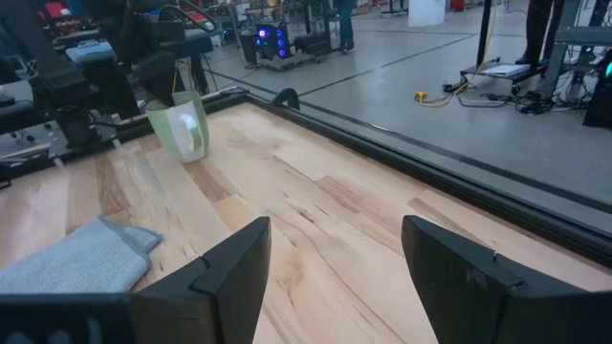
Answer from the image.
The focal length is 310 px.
[request] I'm about to grab the green mug. How wide is it, in cm? Round it. Digits only.
[reply] 9
